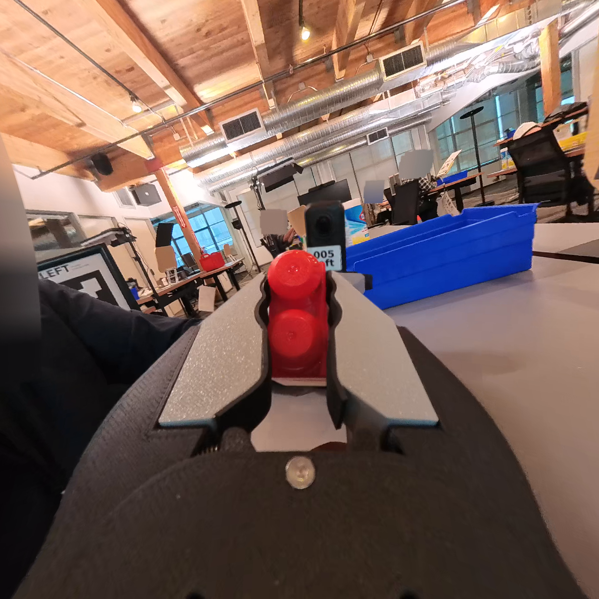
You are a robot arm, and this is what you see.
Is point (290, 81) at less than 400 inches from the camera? yes
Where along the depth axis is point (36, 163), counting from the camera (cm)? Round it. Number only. 363
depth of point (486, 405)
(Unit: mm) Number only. 210
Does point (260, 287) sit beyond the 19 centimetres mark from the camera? no
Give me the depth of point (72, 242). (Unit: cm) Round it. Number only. 402
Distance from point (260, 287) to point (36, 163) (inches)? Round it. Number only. 217
